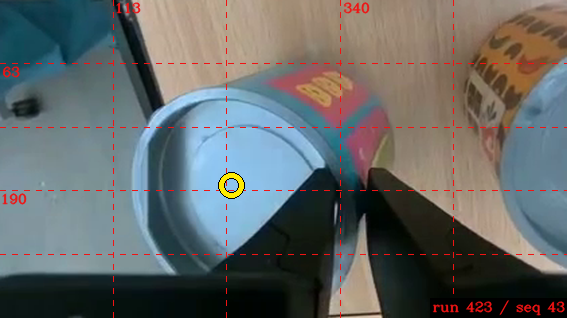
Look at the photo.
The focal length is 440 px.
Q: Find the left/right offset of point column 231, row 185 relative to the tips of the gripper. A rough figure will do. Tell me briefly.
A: From here, 32 mm left.
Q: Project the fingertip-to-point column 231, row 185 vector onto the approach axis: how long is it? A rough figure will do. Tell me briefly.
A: 15 mm ahead.
